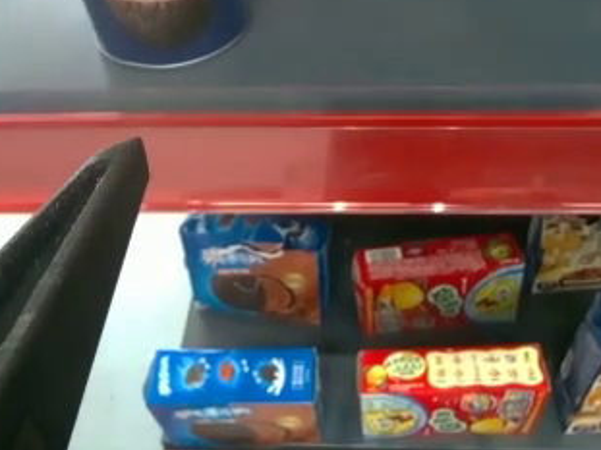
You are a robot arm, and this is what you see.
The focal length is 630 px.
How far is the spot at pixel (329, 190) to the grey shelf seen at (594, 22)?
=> Estimated: 13.1 centimeters.
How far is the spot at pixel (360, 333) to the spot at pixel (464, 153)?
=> Estimated: 35.6 centimeters.
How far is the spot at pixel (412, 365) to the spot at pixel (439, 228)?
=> Estimated: 12.6 centimeters.
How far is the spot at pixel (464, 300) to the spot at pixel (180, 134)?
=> Estimated: 35.9 centimeters.
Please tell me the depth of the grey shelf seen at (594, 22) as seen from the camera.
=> It's 25.1 centimeters away.
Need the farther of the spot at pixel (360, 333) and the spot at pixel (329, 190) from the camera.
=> That would be the spot at pixel (360, 333).
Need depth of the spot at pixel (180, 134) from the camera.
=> Close to 24.3 centimeters.
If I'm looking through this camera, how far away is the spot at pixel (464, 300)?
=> It's roughly 53.3 centimeters from the lens.
